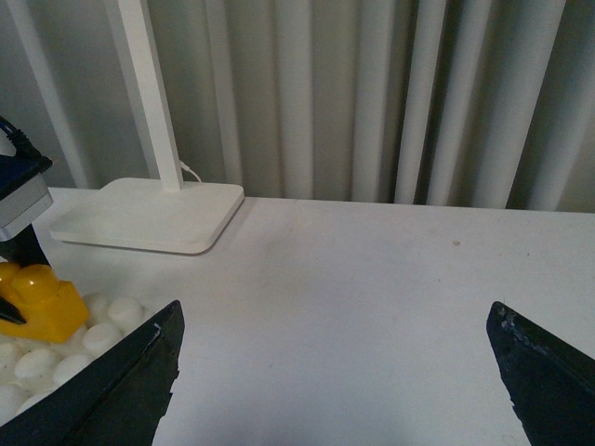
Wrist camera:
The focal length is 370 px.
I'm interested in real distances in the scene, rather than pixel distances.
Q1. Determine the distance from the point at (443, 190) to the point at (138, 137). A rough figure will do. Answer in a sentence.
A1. The distance of the point at (443, 190) from the point at (138, 137) is about 18 inches.

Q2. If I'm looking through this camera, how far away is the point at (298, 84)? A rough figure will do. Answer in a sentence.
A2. The point at (298, 84) is at a depth of 19 inches.

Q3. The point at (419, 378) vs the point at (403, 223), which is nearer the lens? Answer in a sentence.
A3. Comparing how far the point at (419, 378) and the point at (403, 223) are from the camera, the nearer is the point at (419, 378).

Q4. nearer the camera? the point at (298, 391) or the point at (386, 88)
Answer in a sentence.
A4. Between the point at (386, 88) and the point at (298, 391), the nearer to the camera turns out to be the point at (298, 391).

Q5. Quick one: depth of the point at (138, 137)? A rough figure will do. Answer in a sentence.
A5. Measured from the camera, the point at (138, 137) is 22 inches away.

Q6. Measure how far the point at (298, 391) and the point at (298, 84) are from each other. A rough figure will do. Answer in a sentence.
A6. Going straight from the point at (298, 391) to the point at (298, 84) covers 14 inches.

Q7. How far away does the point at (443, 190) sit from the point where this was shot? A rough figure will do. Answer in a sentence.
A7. In camera coordinates, the point at (443, 190) has a depth of 20 inches.

